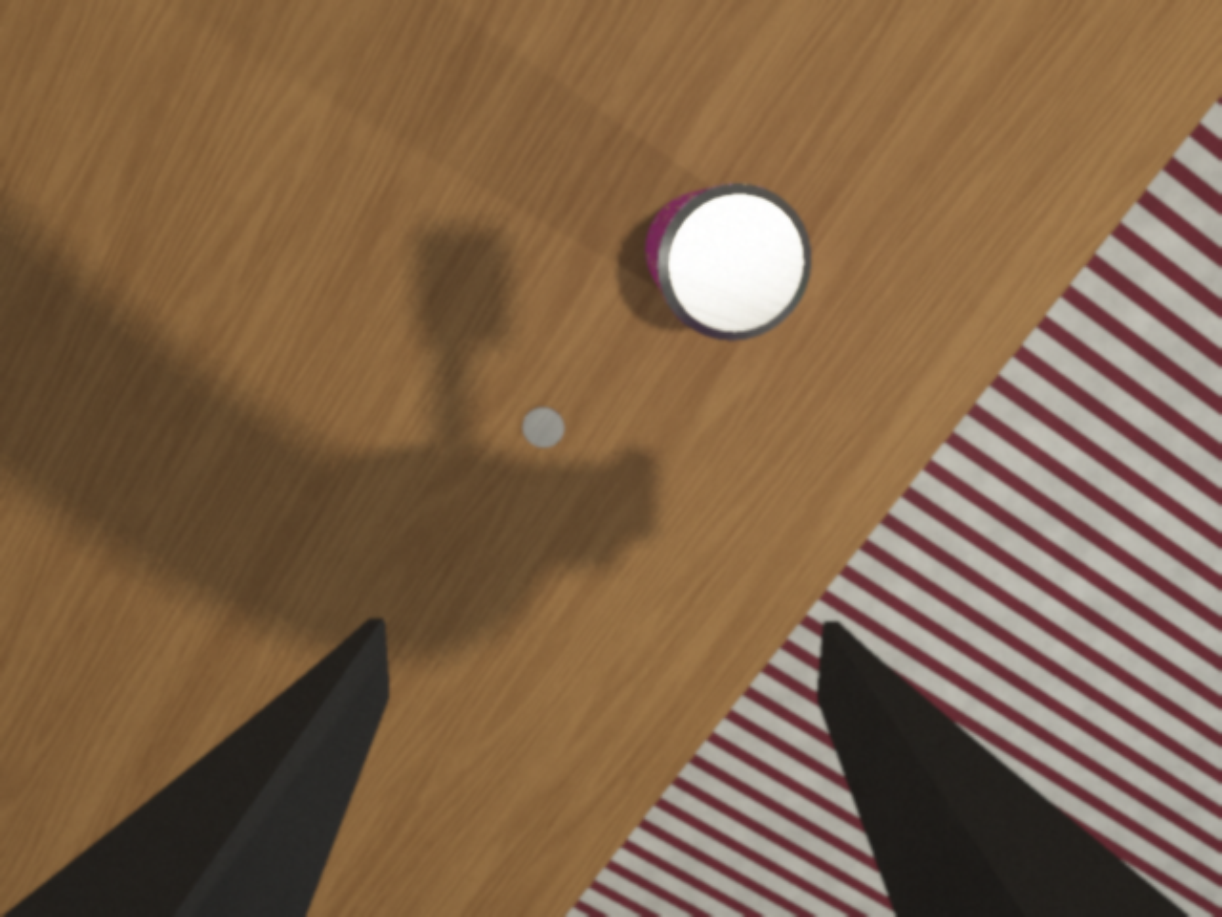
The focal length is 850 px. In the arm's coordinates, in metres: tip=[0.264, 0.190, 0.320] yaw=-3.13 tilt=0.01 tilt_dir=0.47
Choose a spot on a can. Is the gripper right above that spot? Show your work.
Can: pixel (730, 260)
Spot straight below the gripper: (611, 375)
Gap right in the picture ~ 0.040 m
Gap up in the picture ~ 0.066 m
Picture right, in the arm's axes = (cos(yaw), sin(yaw)) = (cos(-3.13), sin(-3.13)) = (-1.000, -0.012)
Picture up, in the arm's axes = (-sin(yaw), cos(yaw)) = (0.012, -1.000)
Move = gap right * picture right + gap up * picture up = 0.040 * (-1.000, -0.012) + 0.066 * (0.012, -1.000) = (-0.039, -0.066) m
New position = tip + move = (0.264, 0.190) + (-0.039, -0.066) = (0.225, 0.124) m
Length of the move = sqrt((-0.039)**2 + (-0.066)**2) = 0.077 m
Lined up (within 0.02 m)? 0.077 >= 0.02, so no
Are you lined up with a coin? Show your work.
Coin: pixel (543, 426)
Spot straight below the gripper: (611, 375)
Gap right in the picture ~ -0.035 m
Gap up in the picture ~ -0.027 m
Picture right, in the arm's axes = (cos(yaw), sin(yaw)) = (cos(-3.13), sin(-3.13)) = (-1.000, -0.012)
Picture up, in the arm's axes = (-sin(yaw), cos(yaw)) = (0.012, -1.000)
Move = gap right * picture right + gap up * picture up = -0.035 * (-1.000, -0.012) + (-0.027) * (0.012, -1.000) = (0.035, 0.027) m
New position = tip + move = (0.264, 0.190) + (0.035, 0.027) = (0.299, 0.217) m
Length of the move = sqrt(0.035**2 + 0.027**2) = 0.044 m
Lined up (within 0.02 m)? 0.044 >= 0.02, so no
